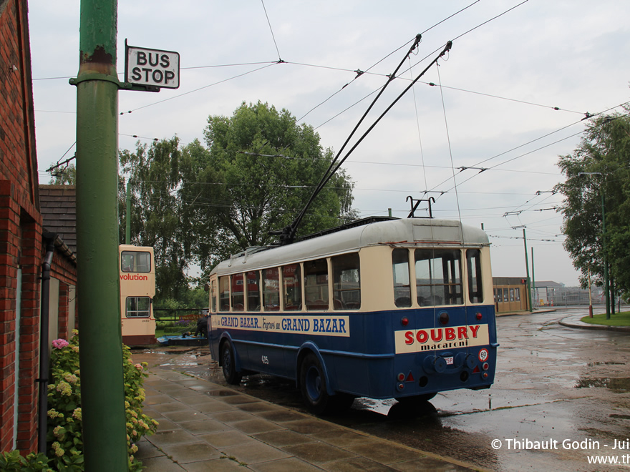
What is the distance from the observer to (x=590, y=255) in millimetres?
36701

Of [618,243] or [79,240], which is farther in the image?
[618,243]

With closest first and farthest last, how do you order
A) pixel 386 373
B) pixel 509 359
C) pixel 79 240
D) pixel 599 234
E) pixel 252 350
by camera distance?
pixel 79 240 → pixel 386 373 → pixel 252 350 → pixel 509 359 → pixel 599 234

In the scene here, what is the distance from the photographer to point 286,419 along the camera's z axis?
8026 mm

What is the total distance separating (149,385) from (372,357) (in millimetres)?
6616

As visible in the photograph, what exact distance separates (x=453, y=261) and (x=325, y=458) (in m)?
3.61

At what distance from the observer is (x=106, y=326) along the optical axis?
2.89m

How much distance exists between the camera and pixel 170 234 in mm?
34986

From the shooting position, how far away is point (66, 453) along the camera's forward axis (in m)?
4.98

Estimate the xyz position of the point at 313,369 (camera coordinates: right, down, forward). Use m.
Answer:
(-0.03, 2.19, 8.89)

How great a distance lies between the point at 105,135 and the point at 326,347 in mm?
5909

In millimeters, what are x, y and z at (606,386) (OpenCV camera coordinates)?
(5572, 2878, 10228)

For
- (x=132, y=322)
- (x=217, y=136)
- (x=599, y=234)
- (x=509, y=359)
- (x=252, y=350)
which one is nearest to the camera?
(x=252, y=350)

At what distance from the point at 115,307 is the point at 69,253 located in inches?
178

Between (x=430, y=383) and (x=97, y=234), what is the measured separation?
5.70 meters

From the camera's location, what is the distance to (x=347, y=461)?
18.9 ft

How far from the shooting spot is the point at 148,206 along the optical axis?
120 ft

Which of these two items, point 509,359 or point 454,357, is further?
point 509,359

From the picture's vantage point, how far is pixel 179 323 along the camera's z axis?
3416cm

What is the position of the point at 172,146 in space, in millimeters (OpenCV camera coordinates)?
(-9810, -6174, 37436)

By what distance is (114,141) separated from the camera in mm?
3121

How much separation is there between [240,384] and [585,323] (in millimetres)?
22972

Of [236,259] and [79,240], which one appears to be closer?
[79,240]
